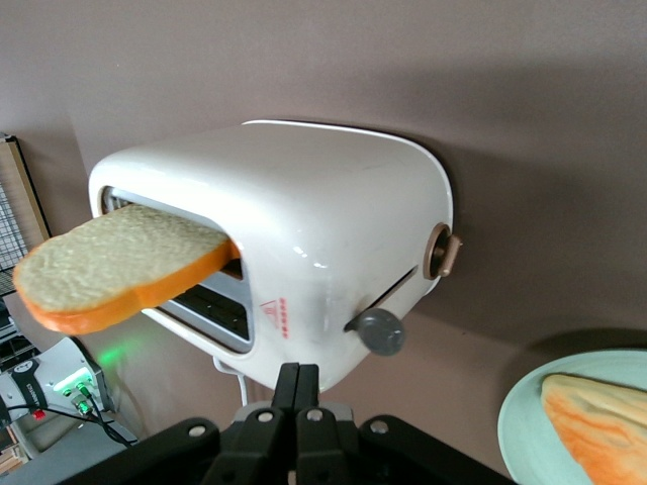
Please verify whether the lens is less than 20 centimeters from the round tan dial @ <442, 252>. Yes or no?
no
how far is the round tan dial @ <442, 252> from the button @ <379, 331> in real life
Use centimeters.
10.0 centimeters
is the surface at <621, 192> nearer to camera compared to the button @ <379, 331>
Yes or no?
no
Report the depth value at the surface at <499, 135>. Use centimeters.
25.3 centimeters
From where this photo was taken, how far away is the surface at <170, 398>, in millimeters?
763 millimeters
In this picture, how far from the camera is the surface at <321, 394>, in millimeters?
462 millimeters
